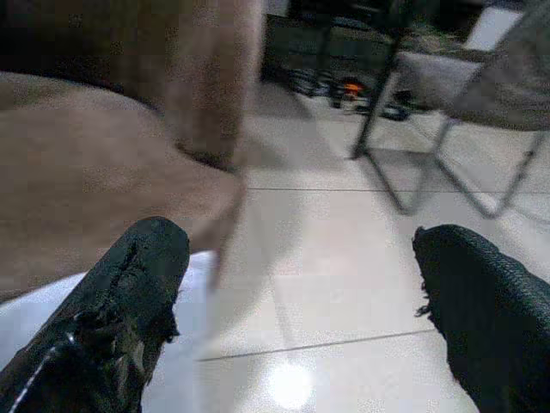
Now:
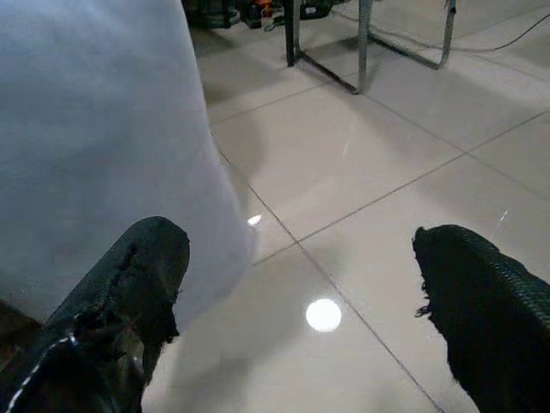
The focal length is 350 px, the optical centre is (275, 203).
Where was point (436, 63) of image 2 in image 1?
[490, 213]
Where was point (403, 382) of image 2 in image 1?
out of view
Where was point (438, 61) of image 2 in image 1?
[493, 211]
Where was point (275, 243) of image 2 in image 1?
[274, 341]
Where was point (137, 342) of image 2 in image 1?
on the gripper
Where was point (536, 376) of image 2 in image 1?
on the gripper
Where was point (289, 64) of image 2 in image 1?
[353, 157]
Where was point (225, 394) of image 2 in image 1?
out of view
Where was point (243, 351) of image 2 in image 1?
out of view
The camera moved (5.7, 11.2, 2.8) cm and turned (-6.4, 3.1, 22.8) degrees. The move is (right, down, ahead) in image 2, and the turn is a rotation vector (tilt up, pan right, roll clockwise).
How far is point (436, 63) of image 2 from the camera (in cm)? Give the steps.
Same point in image 1: (490, 213)
Lens distortion: small
Without the rotation = (490, 213) rotated by (6.4, -3.1, -22.8) degrees = (448, 96)
Shift in y = 96 − 63 = 33 px
Pixels from centre = 96 − 203 = -107 px
Depth = (focal length × move down − pixels from centre × move ahead) ÷ shift = (350 × 11.2 − (-107) × 2.8) ÷ 33 = (3920 − (-299.6)) ÷ 33 = 4219.6 ÷ 33 = 127.9 cm
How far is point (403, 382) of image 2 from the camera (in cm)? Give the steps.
Same point in image 1: out of view, so can't triangulate
Depth ≈ 53.8 cm
